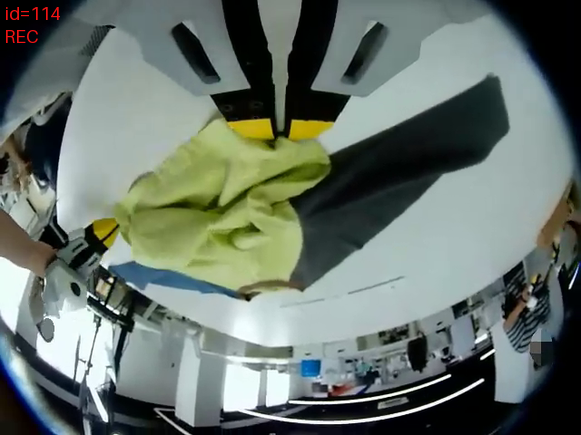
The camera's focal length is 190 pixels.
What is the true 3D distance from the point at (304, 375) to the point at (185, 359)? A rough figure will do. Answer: 271 cm.
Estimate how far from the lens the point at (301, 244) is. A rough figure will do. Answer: 24 cm.
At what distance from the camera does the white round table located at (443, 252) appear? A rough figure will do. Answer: 26 cm.
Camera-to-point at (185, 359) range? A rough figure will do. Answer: 286 cm.
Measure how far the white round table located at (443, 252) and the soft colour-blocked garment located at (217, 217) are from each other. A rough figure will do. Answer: 38 cm.
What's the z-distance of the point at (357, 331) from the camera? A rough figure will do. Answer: 65 cm.
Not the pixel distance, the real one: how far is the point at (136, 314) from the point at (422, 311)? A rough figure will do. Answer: 221 cm.
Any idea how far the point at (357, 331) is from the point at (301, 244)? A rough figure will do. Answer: 65 cm.
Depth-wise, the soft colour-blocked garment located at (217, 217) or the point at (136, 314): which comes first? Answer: The soft colour-blocked garment located at (217, 217).
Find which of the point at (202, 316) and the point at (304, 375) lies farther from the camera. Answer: The point at (304, 375).
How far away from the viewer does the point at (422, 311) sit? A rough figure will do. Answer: 55 cm.
